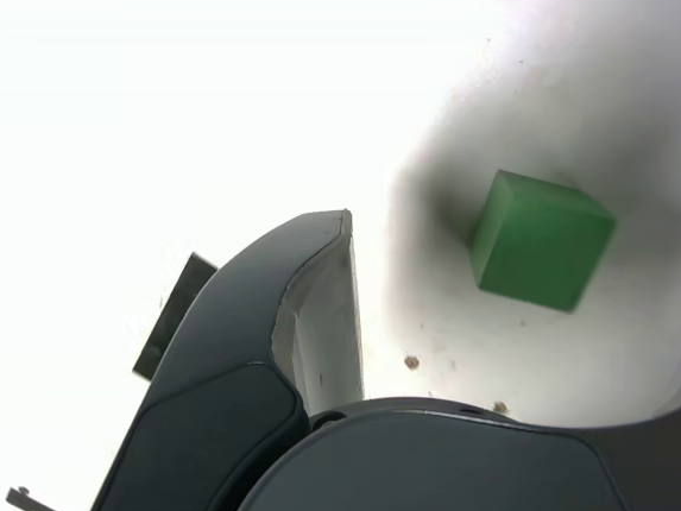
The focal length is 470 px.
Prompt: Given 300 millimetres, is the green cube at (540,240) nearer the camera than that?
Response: Yes

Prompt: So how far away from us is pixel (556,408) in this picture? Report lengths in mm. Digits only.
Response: 245

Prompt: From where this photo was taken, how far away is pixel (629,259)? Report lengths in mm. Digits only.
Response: 207

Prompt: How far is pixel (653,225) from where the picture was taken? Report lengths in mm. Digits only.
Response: 200

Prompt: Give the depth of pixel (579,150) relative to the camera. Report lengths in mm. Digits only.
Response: 193

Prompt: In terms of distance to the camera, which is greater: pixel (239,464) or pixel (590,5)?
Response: pixel (590,5)

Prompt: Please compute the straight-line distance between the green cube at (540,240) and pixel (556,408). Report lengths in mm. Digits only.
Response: 122

